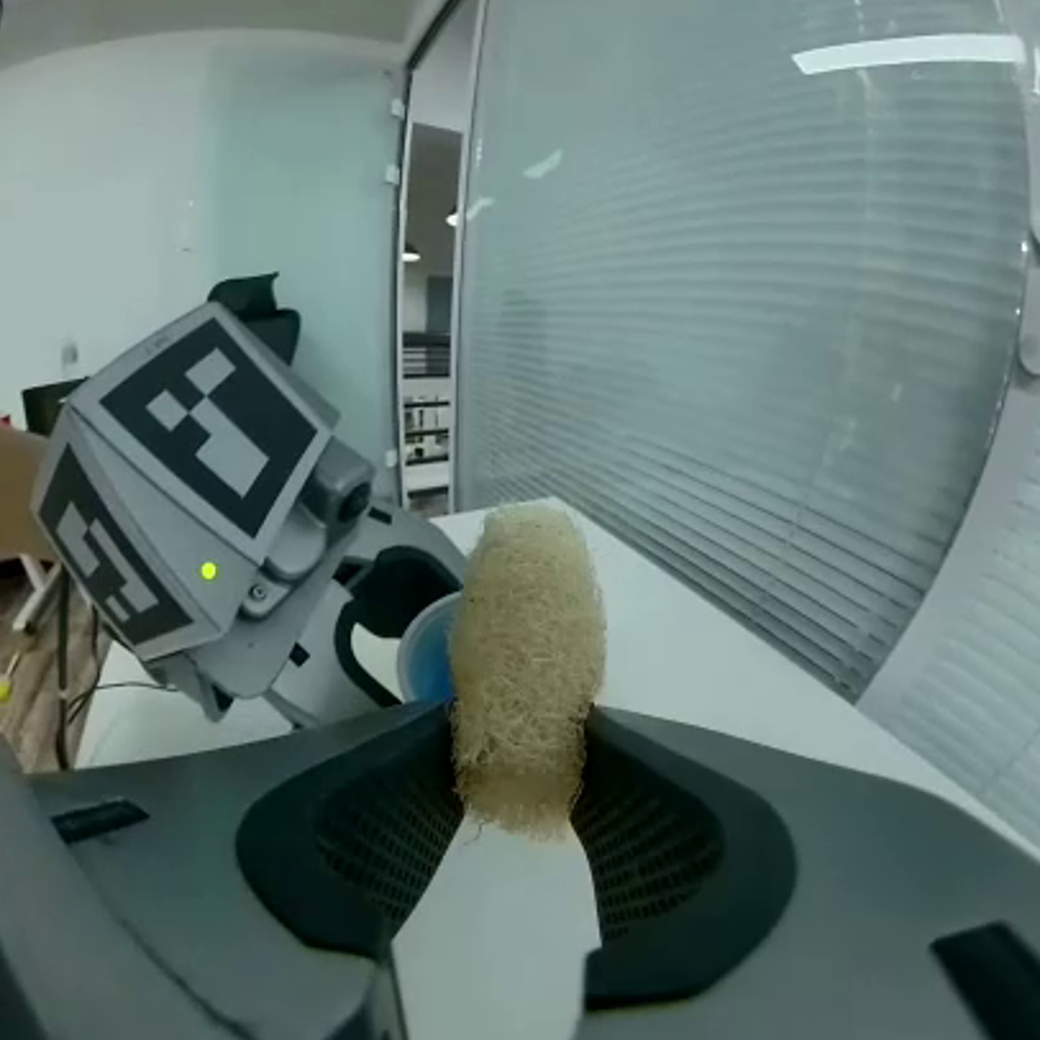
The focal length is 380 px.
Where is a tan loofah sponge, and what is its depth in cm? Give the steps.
Position in the image: (528, 657)
Endpoints: (452, 664), (605, 664)
Size in the image = 605 - 452 = 153 px
Actual size ≈ 4.0 cm
Distance = focal length · actual size / size in the image = 380 · 4.0 / 153 = 9.9 cm
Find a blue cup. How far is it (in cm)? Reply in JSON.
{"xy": [429, 646], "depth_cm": 15.9}
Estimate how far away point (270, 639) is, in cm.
10.2
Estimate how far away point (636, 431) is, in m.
0.524
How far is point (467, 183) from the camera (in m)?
0.774
